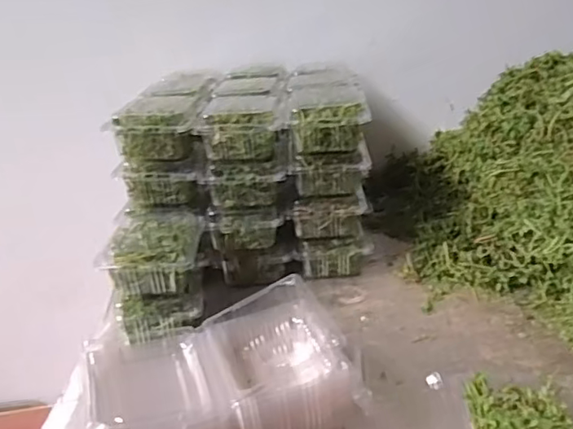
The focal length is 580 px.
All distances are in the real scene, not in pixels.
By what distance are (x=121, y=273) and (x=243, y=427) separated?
0.844 feet

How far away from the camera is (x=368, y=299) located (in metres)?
0.78

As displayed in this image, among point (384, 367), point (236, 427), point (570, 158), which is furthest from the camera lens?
point (570, 158)

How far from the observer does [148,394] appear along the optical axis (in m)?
0.57

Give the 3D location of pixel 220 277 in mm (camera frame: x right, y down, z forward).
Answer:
(-94, 91, 830)

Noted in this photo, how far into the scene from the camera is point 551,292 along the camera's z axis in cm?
75.9

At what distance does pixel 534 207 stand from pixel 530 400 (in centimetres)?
33.8

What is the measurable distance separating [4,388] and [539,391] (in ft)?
4.33

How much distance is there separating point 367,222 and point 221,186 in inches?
12.43

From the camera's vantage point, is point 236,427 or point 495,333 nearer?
point 236,427

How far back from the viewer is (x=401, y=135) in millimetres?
1191

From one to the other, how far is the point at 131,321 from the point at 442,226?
1.568ft

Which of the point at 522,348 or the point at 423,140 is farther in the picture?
the point at 423,140

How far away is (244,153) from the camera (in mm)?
755

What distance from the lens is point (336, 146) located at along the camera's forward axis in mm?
755

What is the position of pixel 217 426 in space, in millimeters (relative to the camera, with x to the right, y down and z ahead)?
(-59, 180, 492)

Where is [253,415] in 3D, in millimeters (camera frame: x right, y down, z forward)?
(-29, 174, 500)

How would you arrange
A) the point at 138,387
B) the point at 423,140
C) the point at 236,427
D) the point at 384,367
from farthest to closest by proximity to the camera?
the point at 423,140 > the point at 384,367 > the point at 138,387 > the point at 236,427

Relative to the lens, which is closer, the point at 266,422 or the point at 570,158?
the point at 266,422

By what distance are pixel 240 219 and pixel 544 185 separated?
0.41 m

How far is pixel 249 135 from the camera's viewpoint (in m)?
0.74

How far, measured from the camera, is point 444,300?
768 mm

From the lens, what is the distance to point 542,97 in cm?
89.1
